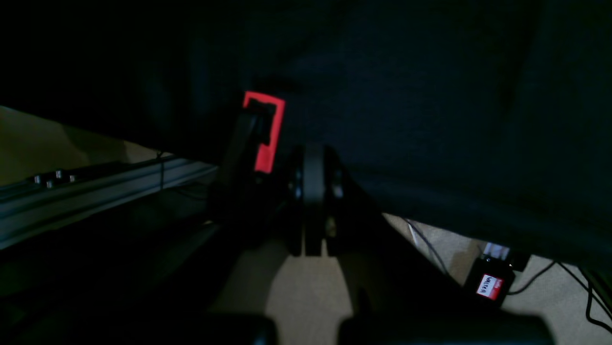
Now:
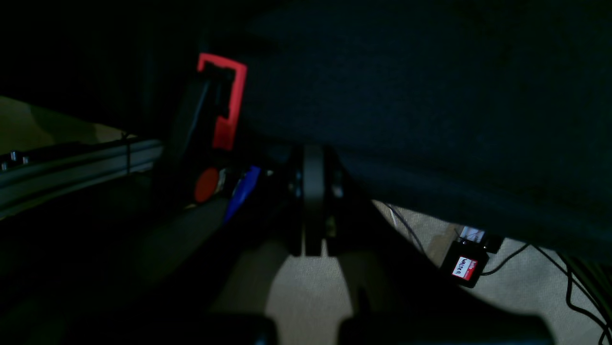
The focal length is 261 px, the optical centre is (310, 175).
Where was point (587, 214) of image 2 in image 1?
[595, 231]
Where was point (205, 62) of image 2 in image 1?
[250, 99]
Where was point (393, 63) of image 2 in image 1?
[412, 98]
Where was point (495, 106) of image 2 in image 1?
[504, 134]
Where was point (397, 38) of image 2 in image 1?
[415, 78]
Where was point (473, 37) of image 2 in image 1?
[481, 76]
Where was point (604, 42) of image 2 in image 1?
[599, 80]
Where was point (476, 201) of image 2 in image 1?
[491, 218]
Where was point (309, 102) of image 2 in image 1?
[338, 131]
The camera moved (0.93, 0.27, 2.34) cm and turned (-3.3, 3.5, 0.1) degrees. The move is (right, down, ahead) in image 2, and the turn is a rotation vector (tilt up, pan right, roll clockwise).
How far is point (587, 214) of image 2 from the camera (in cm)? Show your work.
In image 1: (595, 231)
Lens distortion: too large to triangulate
Depth ≈ 13.6 cm
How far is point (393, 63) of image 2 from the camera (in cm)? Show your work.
In image 1: (412, 98)
Lens distortion: small
With the camera's turn undone = (412, 98) rotated by (3.3, -3.5, -0.1) degrees = (396, 83)
Disparity in y = 83 - 63 = 20 px
Pixels from centre = 83 - 175 = -92 px
Depth = (focal length * move down - pixels from centre * move ahead) / disparity = (261 * 0.27 - (-92) * 2.34) / 20 = (70.47 - (-215.28)) / 20 = 285.75 / 20 = 14.3 cm
